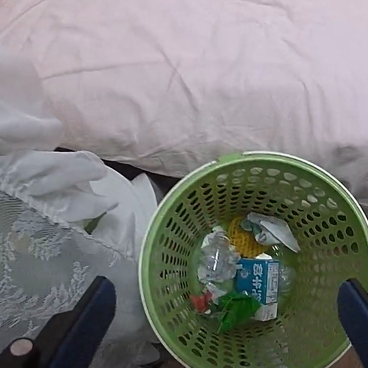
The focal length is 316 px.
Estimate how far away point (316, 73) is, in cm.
40.5
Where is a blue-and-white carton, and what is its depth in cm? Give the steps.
Pixel: (257, 282)
Edges: (257, 257), (257, 320)
Size in the image = 320 - 257 = 63 px
Real size ≈ 10.9 cm
Distance = focal length × real size / size in the image = 316 × 10.9 / 63 = 54.7 cm
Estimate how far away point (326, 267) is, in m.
0.442
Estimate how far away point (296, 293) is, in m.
0.525
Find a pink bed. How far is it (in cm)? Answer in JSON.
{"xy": [231, 23], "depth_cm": 42.6}
